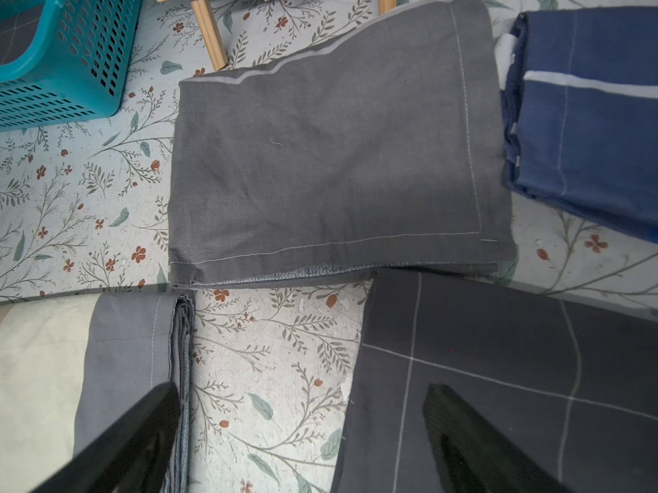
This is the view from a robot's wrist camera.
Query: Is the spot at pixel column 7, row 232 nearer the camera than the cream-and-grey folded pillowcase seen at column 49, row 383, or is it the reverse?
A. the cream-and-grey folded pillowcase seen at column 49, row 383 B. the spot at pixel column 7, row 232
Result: A. the cream-and-grey folded pillowcase seen at column 49, row 383
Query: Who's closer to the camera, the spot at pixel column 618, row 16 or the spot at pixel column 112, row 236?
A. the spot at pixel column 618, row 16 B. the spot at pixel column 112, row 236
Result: A. the spot at pixel column 618, row 16
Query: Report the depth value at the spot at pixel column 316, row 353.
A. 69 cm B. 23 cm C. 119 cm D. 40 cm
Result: B. 23 cm
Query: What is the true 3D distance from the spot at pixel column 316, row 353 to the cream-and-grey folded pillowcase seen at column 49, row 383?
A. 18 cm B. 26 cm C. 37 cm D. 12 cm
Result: B. 26 cm
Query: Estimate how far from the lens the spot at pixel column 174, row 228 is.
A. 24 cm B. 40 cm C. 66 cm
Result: A. 24 cm
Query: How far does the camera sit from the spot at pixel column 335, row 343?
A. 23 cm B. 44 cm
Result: A. 23 cm
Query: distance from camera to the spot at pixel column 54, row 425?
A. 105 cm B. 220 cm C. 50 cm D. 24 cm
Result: D. 24 cm
